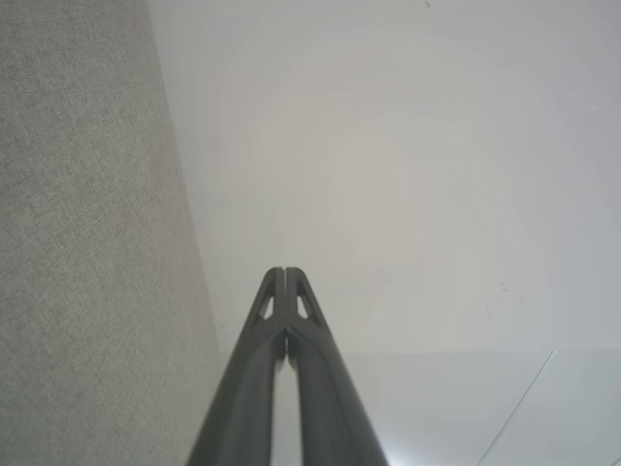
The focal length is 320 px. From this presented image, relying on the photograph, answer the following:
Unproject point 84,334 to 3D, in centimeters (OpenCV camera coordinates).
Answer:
(-14.0, 6.3, 18.2)

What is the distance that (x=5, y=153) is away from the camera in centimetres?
13.6

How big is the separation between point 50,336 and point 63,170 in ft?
0.307

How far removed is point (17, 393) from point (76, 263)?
74 millimetres

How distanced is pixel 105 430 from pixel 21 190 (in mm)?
165

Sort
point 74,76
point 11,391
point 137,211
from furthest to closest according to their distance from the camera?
point 137,211 → point 74,76 → point 11,391

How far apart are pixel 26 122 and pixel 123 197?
9.0 cm

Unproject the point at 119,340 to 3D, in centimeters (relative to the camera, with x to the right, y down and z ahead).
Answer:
(-13.9, 7.9, 21.8)

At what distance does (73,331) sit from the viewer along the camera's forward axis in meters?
0.173

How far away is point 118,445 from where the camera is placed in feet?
0.687

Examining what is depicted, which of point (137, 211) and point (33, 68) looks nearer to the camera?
point (33, 68)

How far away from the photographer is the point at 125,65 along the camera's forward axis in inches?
9.81

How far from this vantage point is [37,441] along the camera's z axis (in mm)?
145

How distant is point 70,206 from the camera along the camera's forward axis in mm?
176

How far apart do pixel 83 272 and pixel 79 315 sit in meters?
0.026

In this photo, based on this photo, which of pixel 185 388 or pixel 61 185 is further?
pixel 185 388

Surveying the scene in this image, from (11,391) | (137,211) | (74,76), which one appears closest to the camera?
(11,391)

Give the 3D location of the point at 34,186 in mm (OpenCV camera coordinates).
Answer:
(-142, -25, 152)

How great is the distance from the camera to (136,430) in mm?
234

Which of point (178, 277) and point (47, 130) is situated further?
point (178, 277)

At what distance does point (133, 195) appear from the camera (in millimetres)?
249

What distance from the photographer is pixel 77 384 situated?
0.174 metres

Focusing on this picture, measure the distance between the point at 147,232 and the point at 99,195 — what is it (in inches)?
2.74
